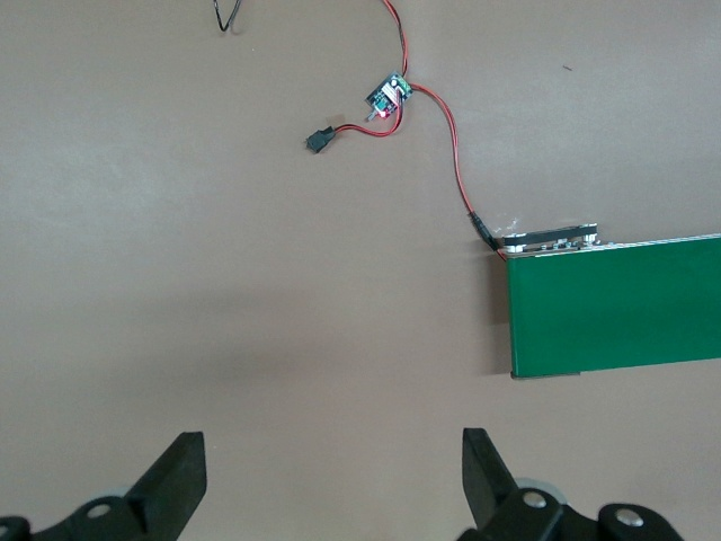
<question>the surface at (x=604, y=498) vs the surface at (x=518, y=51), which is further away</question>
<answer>The surface at (x=604, y=498) lies farther out.</answer>
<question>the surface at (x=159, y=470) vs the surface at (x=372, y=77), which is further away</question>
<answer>The surface at (x=372, y=77) lies farther out.</answer>
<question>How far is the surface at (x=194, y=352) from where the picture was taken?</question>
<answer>Maybe 0.61m.</answer>
